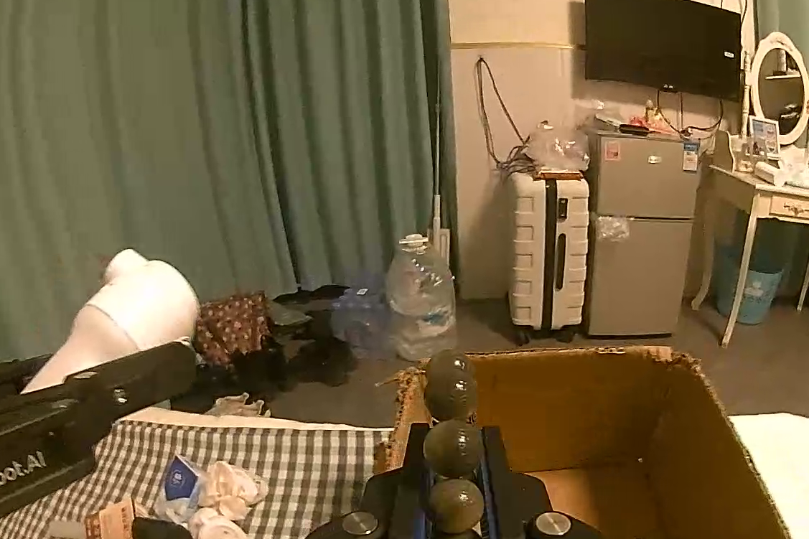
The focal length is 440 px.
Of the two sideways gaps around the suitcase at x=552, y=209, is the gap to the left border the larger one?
yes

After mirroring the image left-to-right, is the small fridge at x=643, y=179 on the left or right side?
left

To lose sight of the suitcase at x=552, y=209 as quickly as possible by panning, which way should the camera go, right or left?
left

